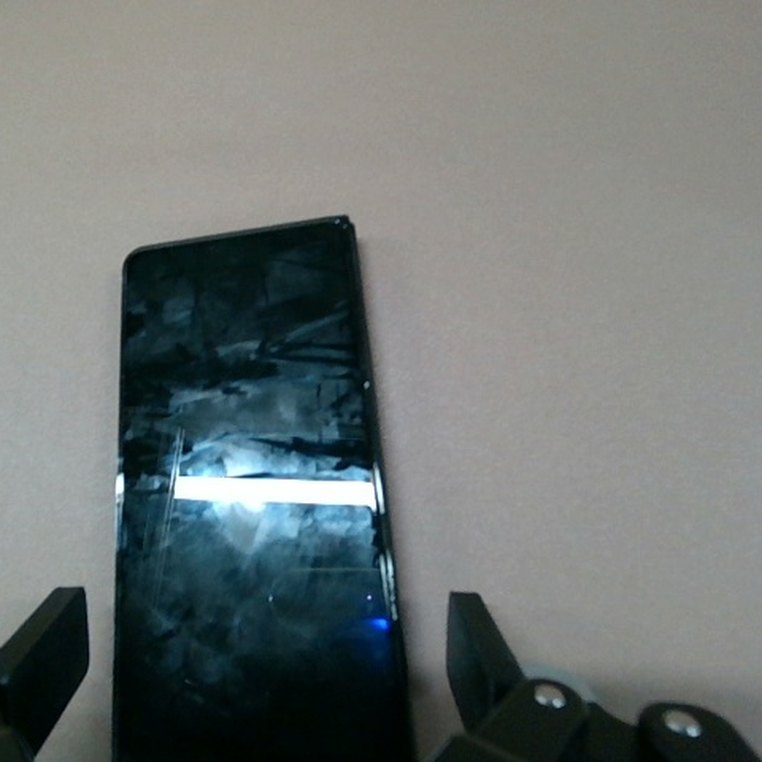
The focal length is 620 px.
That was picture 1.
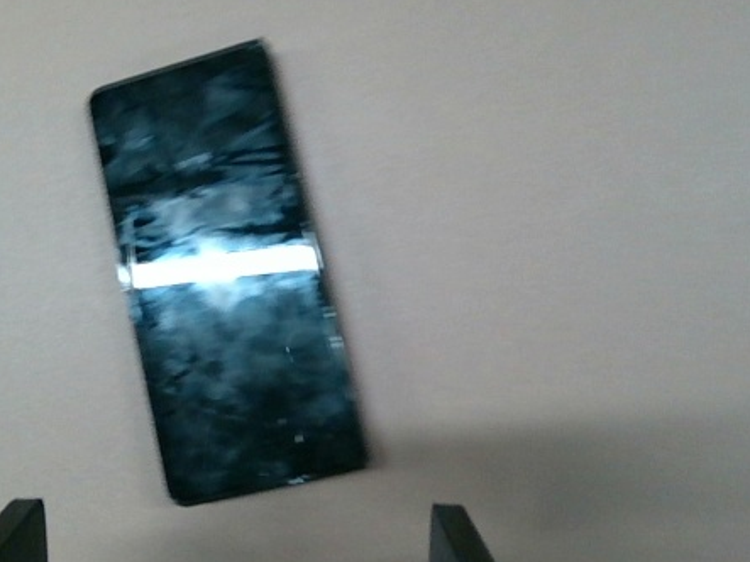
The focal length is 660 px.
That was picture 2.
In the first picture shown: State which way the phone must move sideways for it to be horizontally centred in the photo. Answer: Right.
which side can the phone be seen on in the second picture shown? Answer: Left.
